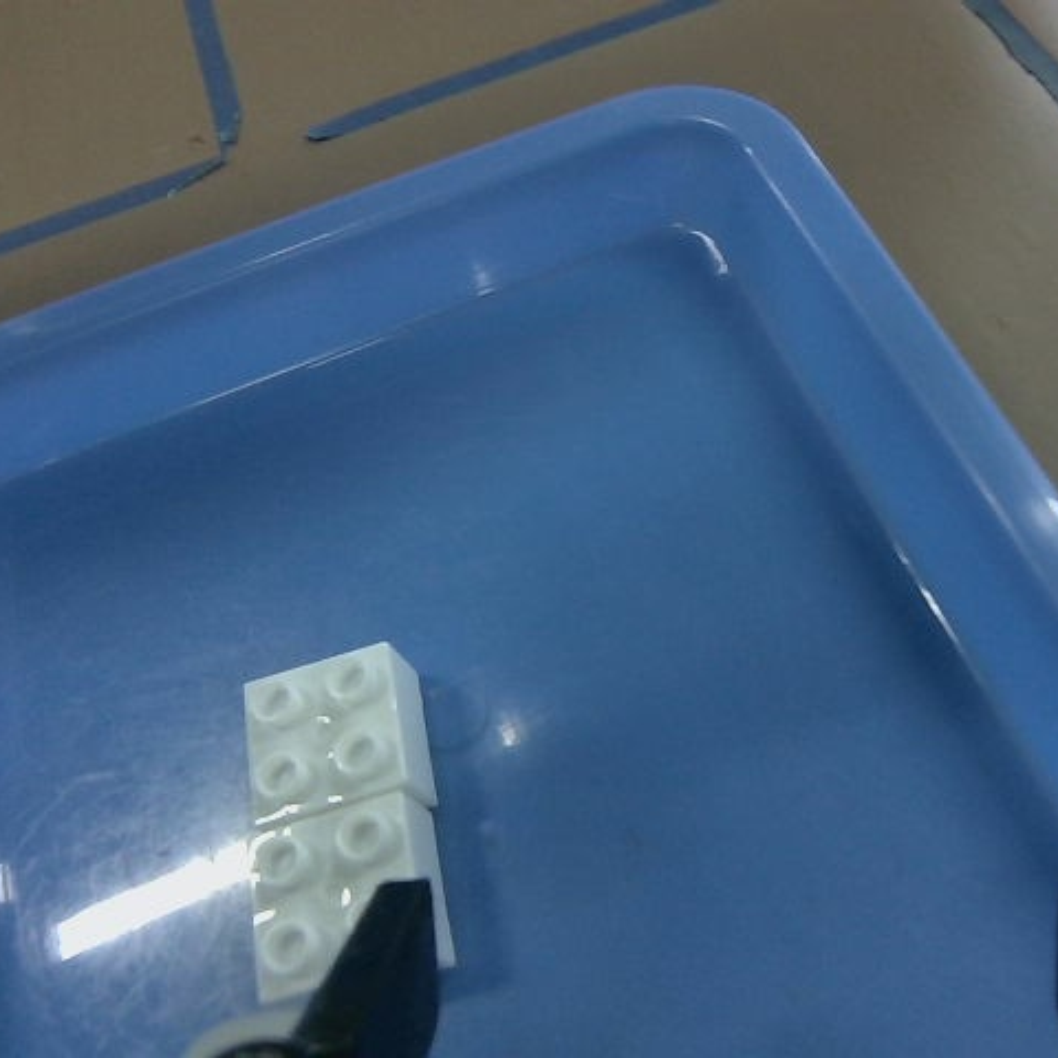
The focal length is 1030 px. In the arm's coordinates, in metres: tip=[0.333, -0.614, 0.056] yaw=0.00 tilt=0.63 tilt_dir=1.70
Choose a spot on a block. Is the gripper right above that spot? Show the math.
Block: at (336, 726)
Going straight down, the gripper lands at: (755, 948)
Gap right in the picture ≈ -0.088 m
Gap up in the picture ≈ 0.045 m
Picture right, in the arm's axes = (cos(yaw), sin(yaw)) = (cos(0.00), sin(0.00)) = (1.000, 0.000)
Picture up, in the arm's axes = (-sin(yaw), cos(yaw)) = (0.000, 1.000)
Move = gap right × picture right + gap up × picture up = -0.088 × (1.000, 0.000) + 0.045 × (0.000, 1.000) = (-0.088, 0.045) m
Goal = tip + move = (0.333, -0.614) + (-0.088, 0.045) = (0.245, -0.569) m
Length of the move = √((-0.088)² + 0.045²) = 0.099 m
Lined up (within 0.02 m)? 0.099 ≥ 0.02, so no
